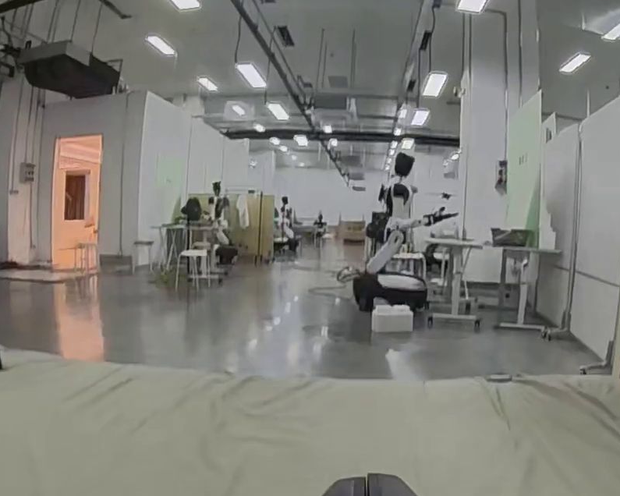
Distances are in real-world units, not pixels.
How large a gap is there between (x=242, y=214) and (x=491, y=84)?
421.0 cm

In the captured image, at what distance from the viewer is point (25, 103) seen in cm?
648.3

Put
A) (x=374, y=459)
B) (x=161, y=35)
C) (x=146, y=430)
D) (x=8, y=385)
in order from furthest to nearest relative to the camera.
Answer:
1. (x=161, y=35)
2. (x=8, y=385)
3. (x=146, y=430)
4. (x=374, y=459)

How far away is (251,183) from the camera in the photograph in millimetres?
7428

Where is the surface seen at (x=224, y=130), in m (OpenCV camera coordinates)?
(-1.514, -2.056, 7.594)

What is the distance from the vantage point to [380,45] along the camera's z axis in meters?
7.217

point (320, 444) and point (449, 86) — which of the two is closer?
point (320, 444)

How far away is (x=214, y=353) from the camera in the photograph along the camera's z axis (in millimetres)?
2961

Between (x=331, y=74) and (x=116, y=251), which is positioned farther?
(x=331, y=74)

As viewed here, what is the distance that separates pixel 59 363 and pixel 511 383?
3.773ft

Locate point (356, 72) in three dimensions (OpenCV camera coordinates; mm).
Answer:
(772, -3249, 7774)

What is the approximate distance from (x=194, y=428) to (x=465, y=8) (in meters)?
5.160

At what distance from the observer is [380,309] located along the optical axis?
3525 mm

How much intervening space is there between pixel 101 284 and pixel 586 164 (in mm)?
5587

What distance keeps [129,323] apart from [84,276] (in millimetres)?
2867

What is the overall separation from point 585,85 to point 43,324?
27.541 ft

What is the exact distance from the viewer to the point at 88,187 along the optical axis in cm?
707.3

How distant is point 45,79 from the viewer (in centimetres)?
614.3

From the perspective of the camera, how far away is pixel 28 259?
6.682m

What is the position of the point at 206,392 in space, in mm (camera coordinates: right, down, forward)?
(-230, 307, 913)

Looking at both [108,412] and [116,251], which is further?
[116,251]

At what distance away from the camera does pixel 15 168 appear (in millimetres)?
6393

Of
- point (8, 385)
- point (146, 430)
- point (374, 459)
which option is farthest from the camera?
point (8, 385)
